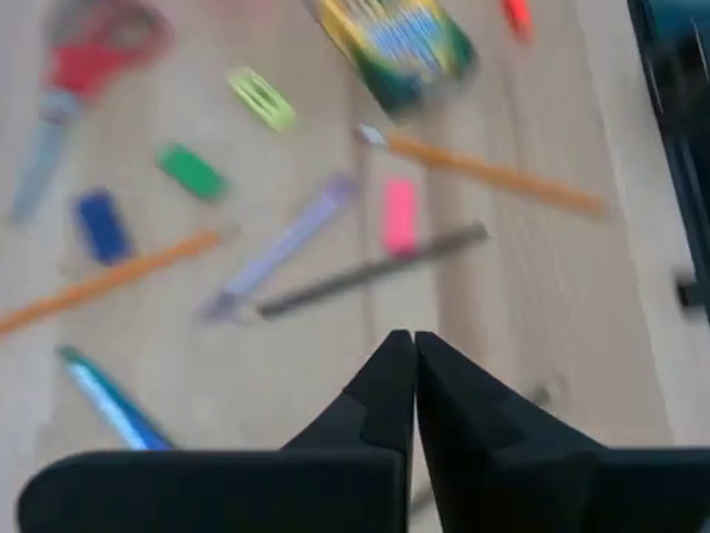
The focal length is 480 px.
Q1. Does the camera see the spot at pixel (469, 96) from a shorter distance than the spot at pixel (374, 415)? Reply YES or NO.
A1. NO

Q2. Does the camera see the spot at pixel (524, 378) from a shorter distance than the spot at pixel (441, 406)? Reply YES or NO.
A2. NO

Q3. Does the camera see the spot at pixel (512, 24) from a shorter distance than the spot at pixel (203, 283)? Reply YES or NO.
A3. NO

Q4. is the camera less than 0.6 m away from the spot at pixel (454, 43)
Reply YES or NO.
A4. YES

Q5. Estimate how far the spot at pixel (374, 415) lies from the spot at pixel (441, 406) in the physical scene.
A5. 0.016 m

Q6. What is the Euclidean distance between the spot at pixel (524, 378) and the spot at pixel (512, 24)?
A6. 0.268 m

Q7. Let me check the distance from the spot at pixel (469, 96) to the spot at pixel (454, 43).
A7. 0.039 m

